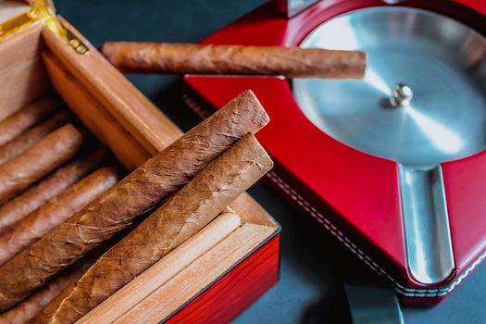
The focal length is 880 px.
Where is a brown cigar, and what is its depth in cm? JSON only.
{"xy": [234, 60], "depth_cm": 43.2}
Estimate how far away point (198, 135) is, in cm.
34.8
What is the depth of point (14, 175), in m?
0.416
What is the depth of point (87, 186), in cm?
41.0
